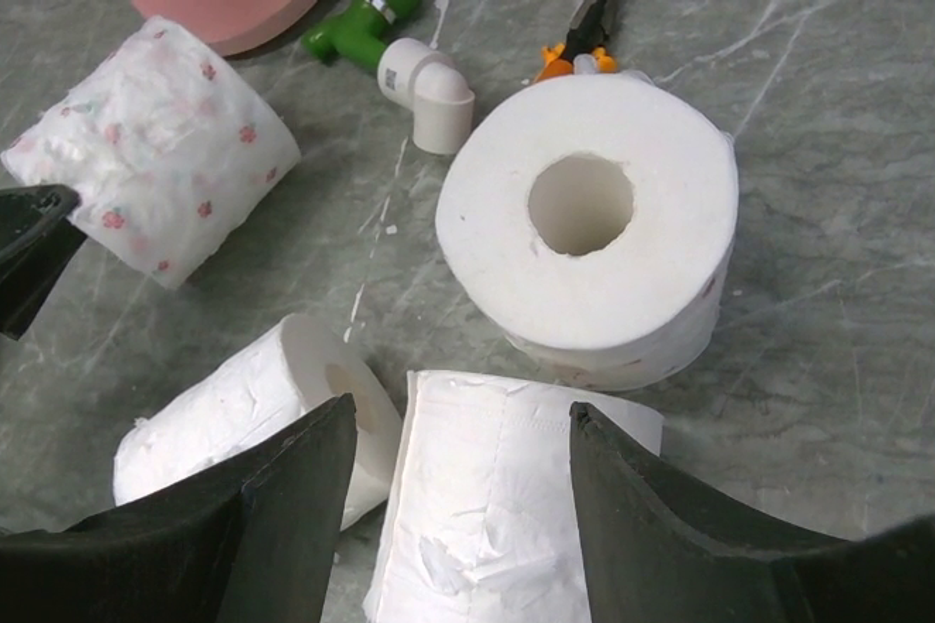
the rose-dotted paper towel roll at (164, 140), width
[1] 114 millimetres
[2] 57 millimetres
[1] 114 millimetres

Which one is more in the foreground, the rose-dotted paper towel roll at (164, 140) or the plain embossed roll at (588, 201)?
[1] the plain embossed roll
[2] the rose-dotted paper towel roll
[1] the plain embossed roll

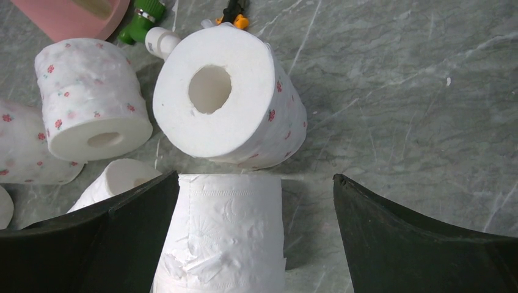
Which one is more in the foreground, the plain roll at (222, 257) or the rose-dotted paper towel roll at (98, 125)?
[1] the rose-dotted paper towel roll
[2] the plain roll
[2] the plain roll

